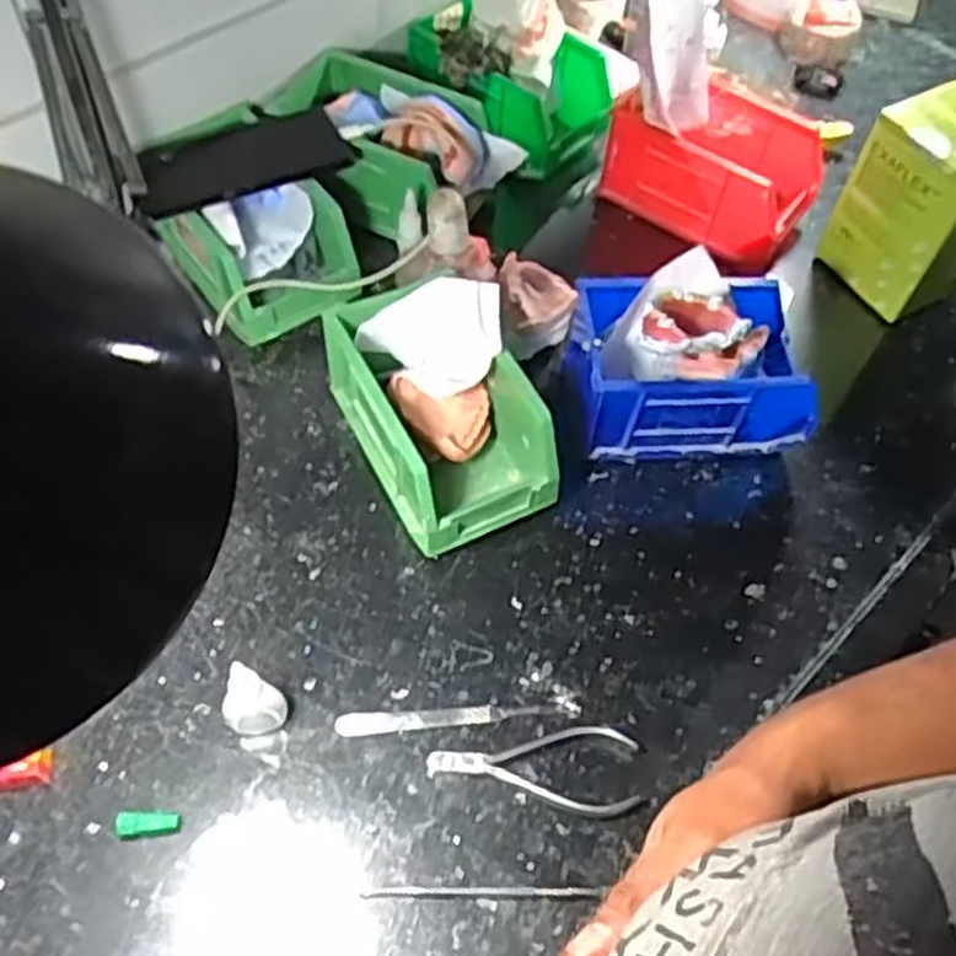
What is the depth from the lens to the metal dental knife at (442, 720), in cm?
56.9
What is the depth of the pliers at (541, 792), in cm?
54.8
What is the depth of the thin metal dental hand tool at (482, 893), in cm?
51.2
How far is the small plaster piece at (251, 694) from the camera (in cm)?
53.5
